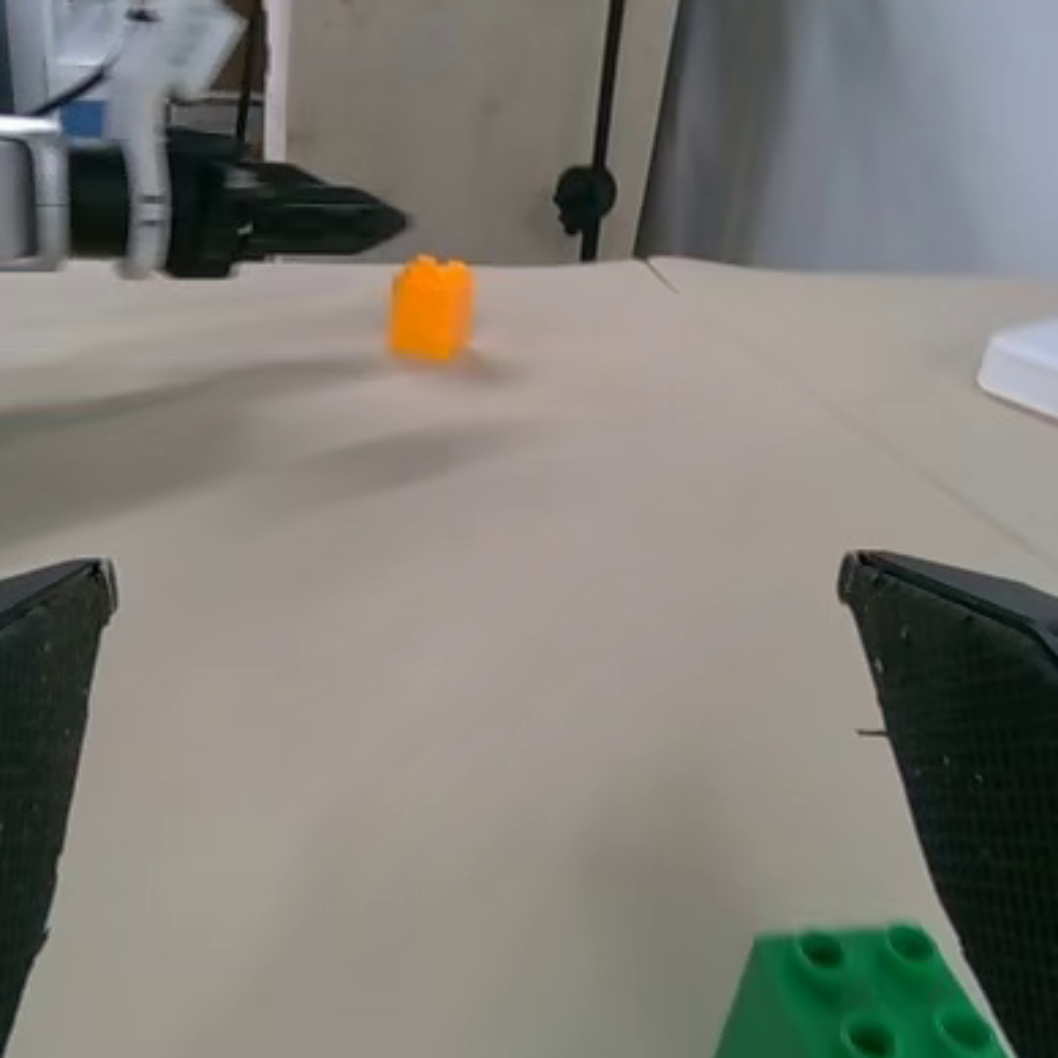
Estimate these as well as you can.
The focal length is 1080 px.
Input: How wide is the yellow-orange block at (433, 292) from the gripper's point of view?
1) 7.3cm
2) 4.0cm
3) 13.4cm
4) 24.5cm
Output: 2
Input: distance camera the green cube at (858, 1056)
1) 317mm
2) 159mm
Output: 2
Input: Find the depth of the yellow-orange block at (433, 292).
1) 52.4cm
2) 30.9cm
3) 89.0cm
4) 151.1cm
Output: 1
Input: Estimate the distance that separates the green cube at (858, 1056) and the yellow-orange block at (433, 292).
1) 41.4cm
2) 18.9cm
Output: 1
